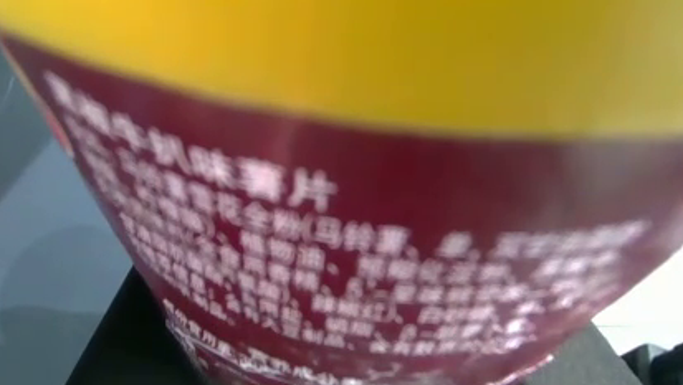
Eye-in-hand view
Could you estimate how far point (x=27, y=162) is from the camera?
30.7 cm
Could you check if point (x=86, y=263) is closer to the camera than 20 cm? (yes/no)
no
Which is further off, point (x=42, y=370) or point (x=55, y=202)?
point (x=55, y=202)
